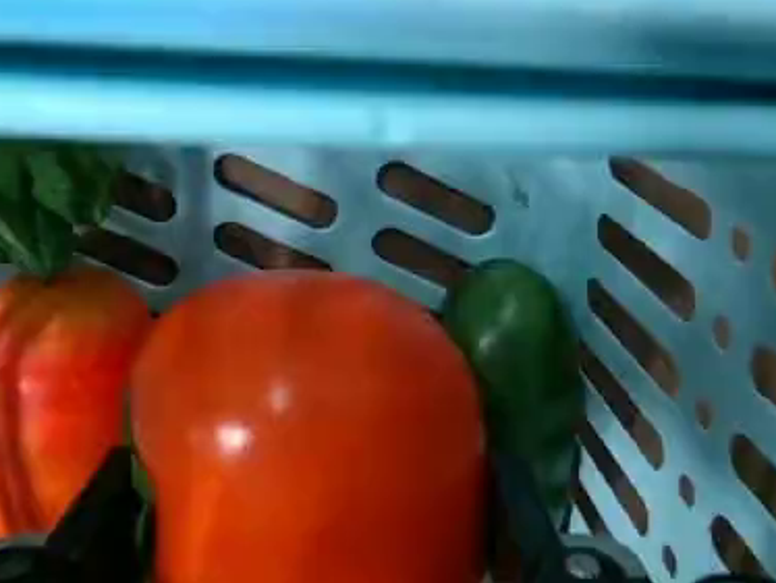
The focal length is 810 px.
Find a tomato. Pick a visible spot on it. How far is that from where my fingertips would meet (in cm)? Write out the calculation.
Where the fingertips would meet: at (321, 473), depth ≈ 15.6 cm
Tomato: at (310, 426), depth ≈ 12.4 cm
Forward = object depth - fingertip depth = 12.4 - 15.6 = -3.2 cm
Right of the fingertips ≈ 0.0 cm
Down from the fingertips ≈ -1.9 cm
Straight-line distance = sqrt(forward^2 + right^2 + down^2) = sqrt((-3.2)^2 + 0.0^2 + (-1.9)^2) = 3.7 cm
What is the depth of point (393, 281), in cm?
21.3
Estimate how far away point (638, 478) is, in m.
0.169
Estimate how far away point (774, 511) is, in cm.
12.5
